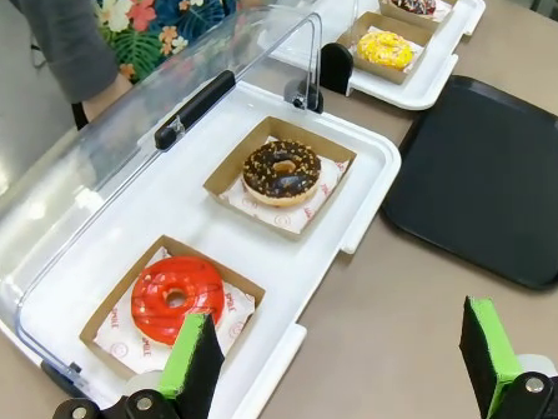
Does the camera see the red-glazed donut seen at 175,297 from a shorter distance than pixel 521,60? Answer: yes
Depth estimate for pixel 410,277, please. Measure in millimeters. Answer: 484 mm
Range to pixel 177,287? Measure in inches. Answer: 17.0 in
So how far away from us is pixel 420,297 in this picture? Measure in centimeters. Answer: 47.0 cm
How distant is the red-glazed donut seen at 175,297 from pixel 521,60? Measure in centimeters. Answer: 75.0 cm
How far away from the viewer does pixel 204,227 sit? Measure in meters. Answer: 0.512 m
